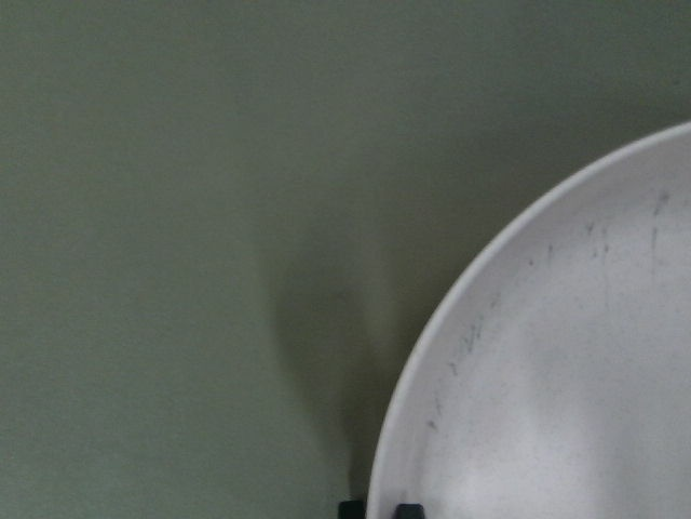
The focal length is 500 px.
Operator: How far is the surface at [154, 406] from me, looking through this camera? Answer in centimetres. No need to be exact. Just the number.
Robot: 15
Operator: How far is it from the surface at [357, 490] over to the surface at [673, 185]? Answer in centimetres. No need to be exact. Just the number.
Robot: 13
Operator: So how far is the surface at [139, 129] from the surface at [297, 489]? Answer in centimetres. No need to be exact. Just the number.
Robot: 12
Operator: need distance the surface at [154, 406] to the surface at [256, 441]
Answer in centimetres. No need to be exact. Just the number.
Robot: 3
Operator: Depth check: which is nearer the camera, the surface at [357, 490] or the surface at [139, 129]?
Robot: surface at [139, 129]
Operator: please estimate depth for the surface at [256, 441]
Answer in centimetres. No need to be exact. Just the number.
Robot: 16
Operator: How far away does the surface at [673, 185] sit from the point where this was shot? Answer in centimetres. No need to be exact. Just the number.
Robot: 15
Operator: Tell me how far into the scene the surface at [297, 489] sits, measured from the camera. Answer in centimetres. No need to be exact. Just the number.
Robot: 16
